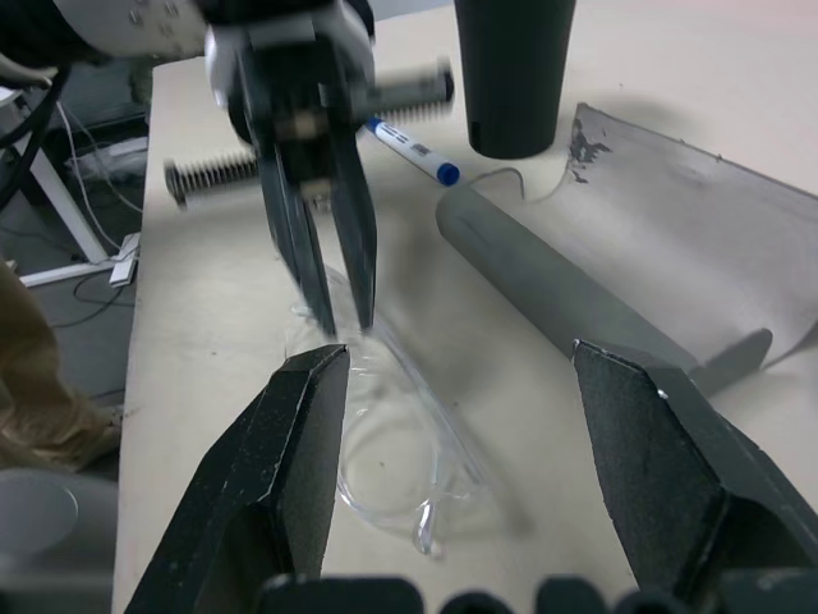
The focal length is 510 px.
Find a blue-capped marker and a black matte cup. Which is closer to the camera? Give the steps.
Blue-capped marker: at (416, 152), depth ≈ 33.8 cm
Black matte cup: at (513, 39), depth ≈ 27.6 cm
Comparison: 27.6 < 33.8
Closer: black matte cup
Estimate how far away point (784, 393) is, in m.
0.176
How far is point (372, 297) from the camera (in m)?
0.175
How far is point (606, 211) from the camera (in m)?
0.257
